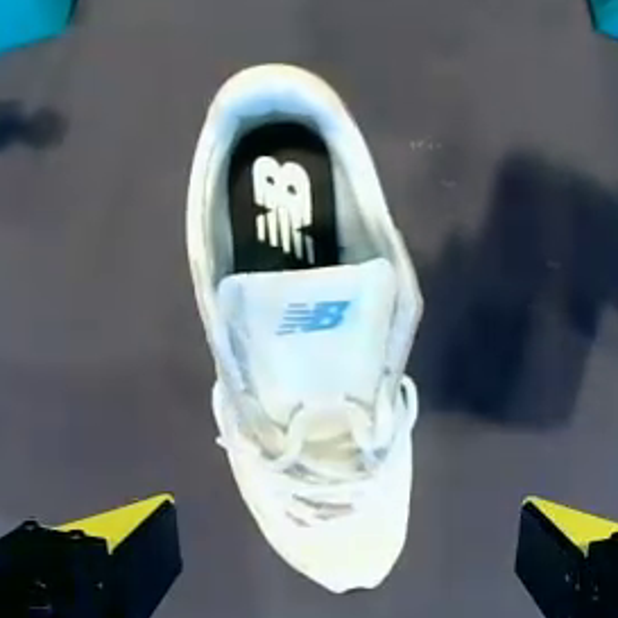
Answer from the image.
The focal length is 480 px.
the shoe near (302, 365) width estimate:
8 centimetres
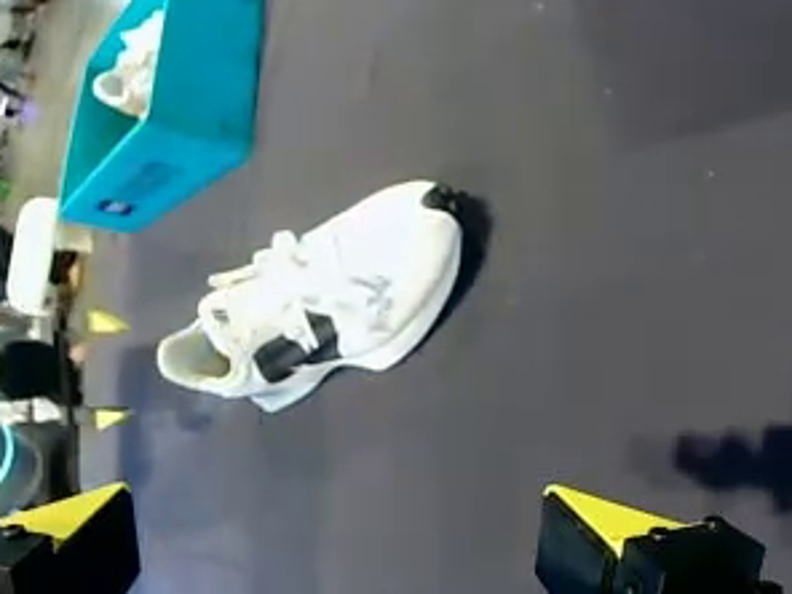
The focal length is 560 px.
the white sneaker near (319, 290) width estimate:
11 centimetres
